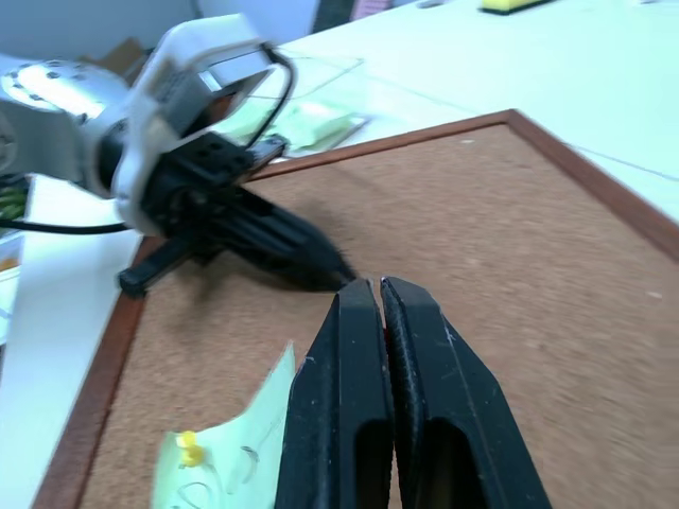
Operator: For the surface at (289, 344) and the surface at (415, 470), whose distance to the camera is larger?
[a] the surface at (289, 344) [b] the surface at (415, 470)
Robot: a
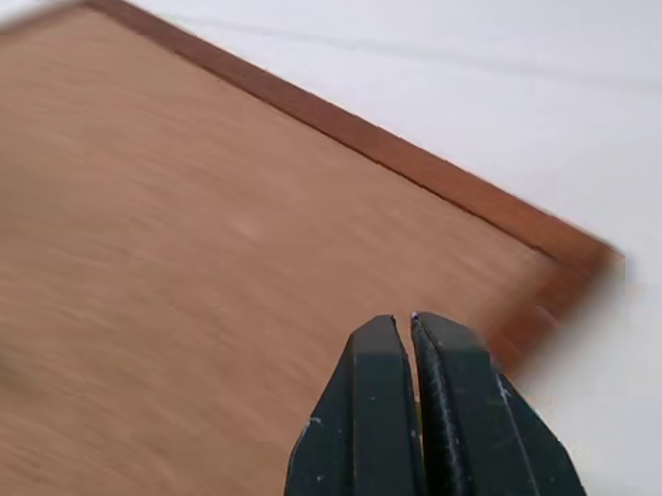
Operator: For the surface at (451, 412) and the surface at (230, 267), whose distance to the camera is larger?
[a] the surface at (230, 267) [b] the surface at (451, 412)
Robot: a
